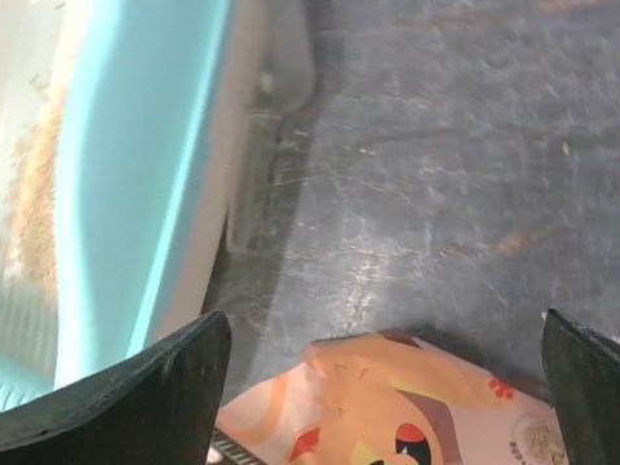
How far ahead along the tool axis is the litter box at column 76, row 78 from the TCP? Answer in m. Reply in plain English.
Along the tool axis, the litter box at column 76, row 78 sits beyond the tool tip by 0.210 m.
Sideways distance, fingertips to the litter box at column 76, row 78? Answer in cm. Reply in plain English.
The sideways correction needed to align the end effector with the litter box at column 76, row 78 is 18.2 cm left.
